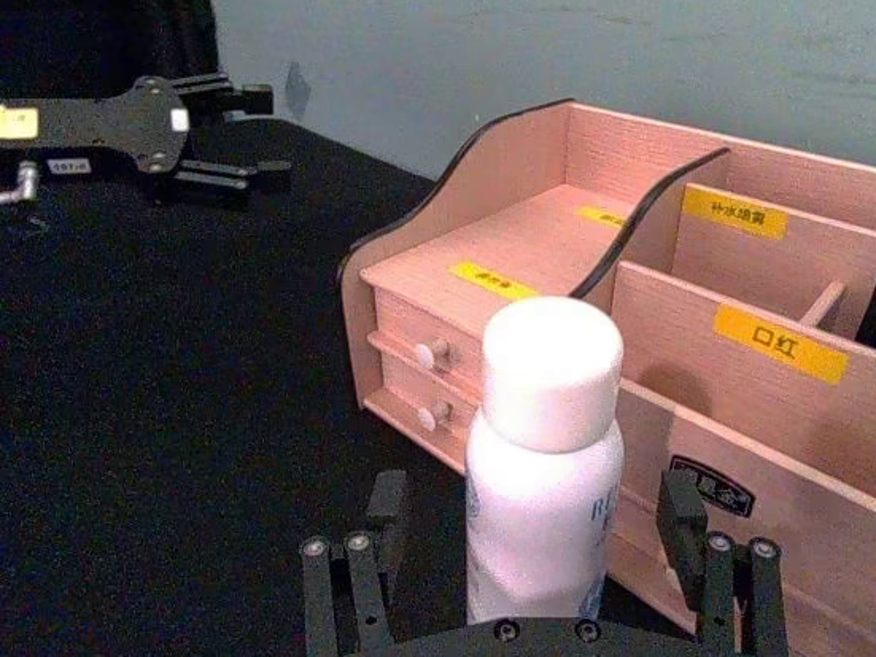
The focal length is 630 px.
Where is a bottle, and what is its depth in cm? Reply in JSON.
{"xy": [541, 466], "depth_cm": 15.5}
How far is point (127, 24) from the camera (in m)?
0.835
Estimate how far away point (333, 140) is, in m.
0.782
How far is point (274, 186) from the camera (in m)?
0.354
